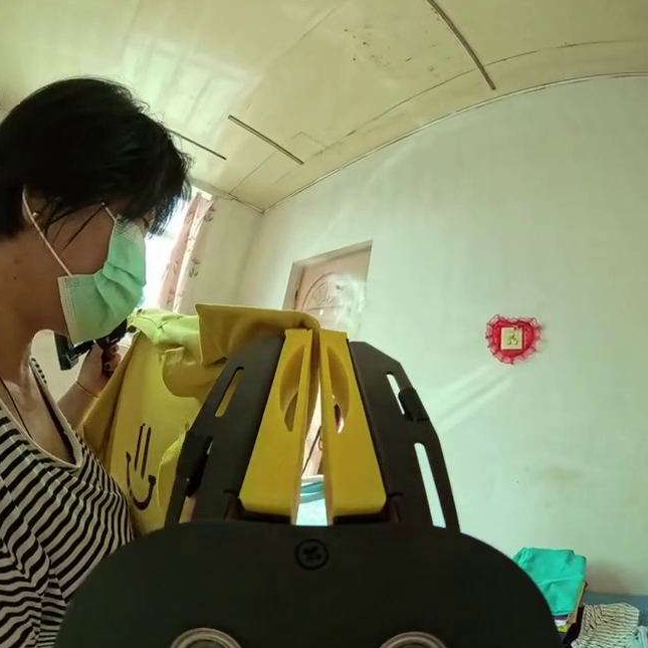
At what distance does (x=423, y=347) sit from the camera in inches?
63.45

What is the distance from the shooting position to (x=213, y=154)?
8.910 feet

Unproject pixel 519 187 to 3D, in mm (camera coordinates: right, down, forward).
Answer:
(1163, -819, 1347)

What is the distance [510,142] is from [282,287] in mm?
2422

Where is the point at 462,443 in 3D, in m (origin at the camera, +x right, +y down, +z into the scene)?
(0.715, 0.598, 1.270)

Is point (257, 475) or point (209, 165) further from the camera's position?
point (209, 165)

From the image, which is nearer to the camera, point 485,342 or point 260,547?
point 260,547

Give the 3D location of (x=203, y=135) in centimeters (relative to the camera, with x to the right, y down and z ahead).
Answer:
(-120.5, -194.8, 238.3)

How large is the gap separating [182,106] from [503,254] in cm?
285.9

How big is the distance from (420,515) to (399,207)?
7.429ft

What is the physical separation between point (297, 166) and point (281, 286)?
1.352 m

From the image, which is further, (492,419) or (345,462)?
(492,419)

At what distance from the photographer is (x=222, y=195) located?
3.485 meters

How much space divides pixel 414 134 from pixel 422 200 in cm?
79.9

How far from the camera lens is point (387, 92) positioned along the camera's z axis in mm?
1767

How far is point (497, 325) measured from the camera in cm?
131.4

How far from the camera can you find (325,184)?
2932 millimetres

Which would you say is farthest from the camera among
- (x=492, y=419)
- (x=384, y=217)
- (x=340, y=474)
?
(x=384, y=217)

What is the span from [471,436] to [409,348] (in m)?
0.639

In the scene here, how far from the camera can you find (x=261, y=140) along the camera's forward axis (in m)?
2.475

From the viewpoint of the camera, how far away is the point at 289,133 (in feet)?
7.718

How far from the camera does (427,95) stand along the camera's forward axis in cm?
171.5

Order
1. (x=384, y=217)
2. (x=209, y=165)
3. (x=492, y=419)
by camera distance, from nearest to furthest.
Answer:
(x=492, y=419)
(x=384, y=217)
(x=209, y=165)
